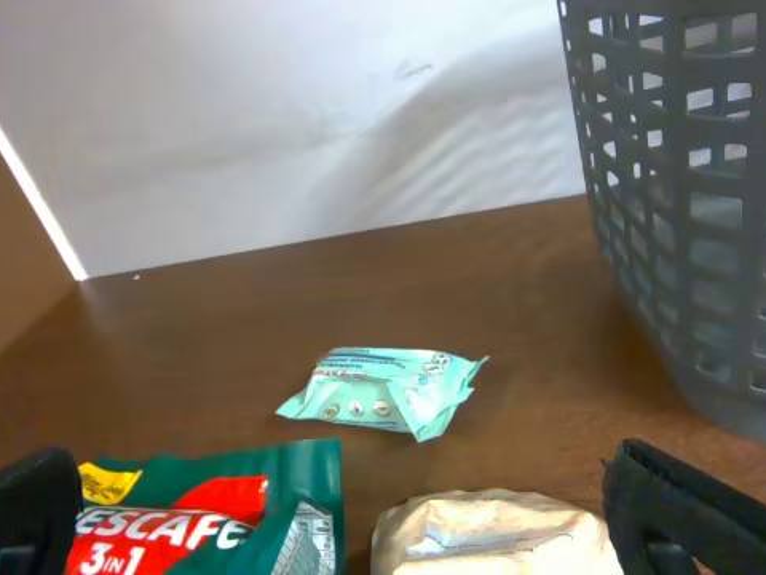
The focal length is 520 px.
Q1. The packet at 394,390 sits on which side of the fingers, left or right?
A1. Right for the packet at 394,390.

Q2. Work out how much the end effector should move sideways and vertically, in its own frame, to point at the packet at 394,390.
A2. It's 23 mm to the right and 122 mm down.

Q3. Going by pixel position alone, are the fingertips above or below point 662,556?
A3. The fingertips appear above point 662,556 in the image.

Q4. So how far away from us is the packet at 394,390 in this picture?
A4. 315 mm.

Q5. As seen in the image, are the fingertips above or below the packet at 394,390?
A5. In the image, the fingertips are below the packet at 394,390.

